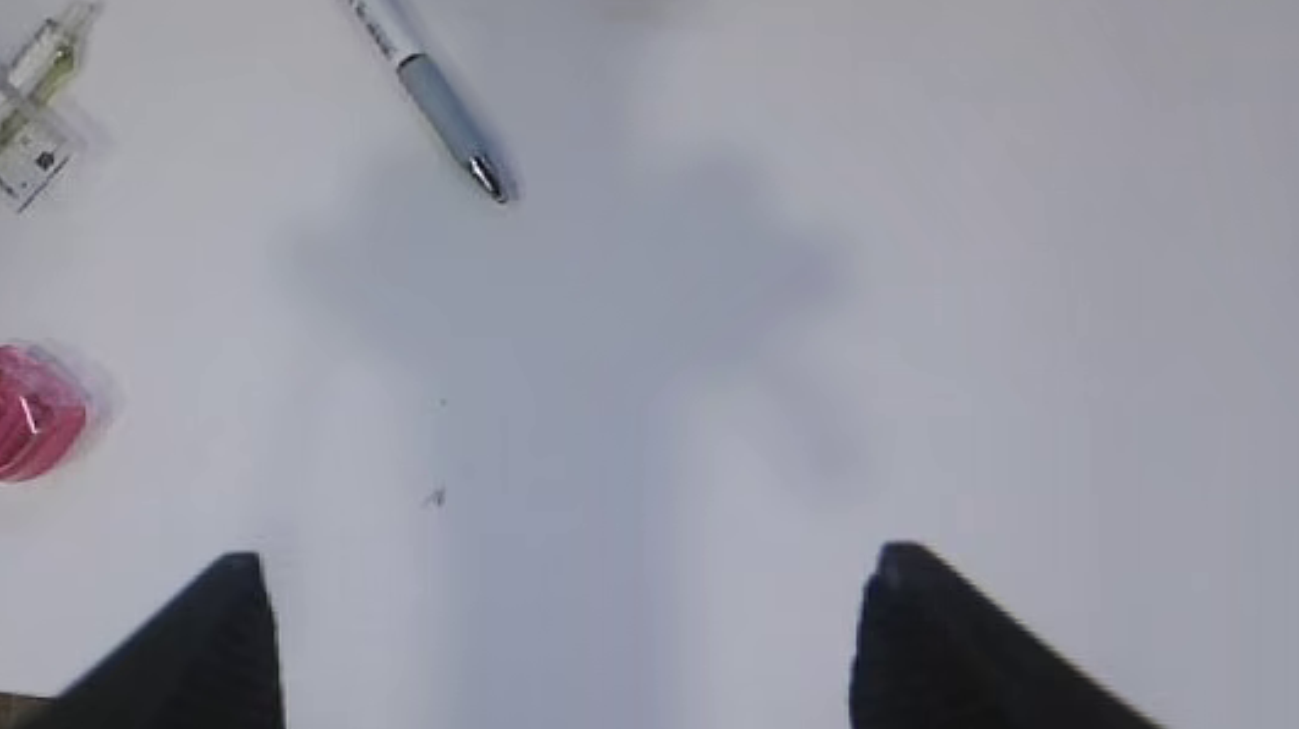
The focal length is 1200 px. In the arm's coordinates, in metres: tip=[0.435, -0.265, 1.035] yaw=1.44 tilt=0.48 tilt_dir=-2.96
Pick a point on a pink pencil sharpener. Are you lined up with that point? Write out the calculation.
Pink pencil sharpener: pixel (18, 412)
Where the gripper would land: (669, 436)
Offset right in the image: about -0.203 m
Offset up in the image: about 0.009 m
Image right, in the arm's axes = (cos(yaw), sin(yaw)) = (cos(1.44), sin(1.44)) = (0.130, 0.991)
Image up, in the arm's axes = (-sin(yaw), cos(yaw)) = (-0.991, 0.130)
Move = offset right * image right + offset up * image up = -0.203 * (0.130, 0.991) + 0.009 * (-0.991, 0.130) = (-0.035, -0.200) m
Target = tip + move = (0.435, -0.265) + (-0.035, -0.200) = (0.400, -0.465) m
Length of the move = sqrt((-0.035)^2 + (-0.200)^2) = 0.203 m
Lined up (within 0.02 m)? 0.203 >= 0.02, so no
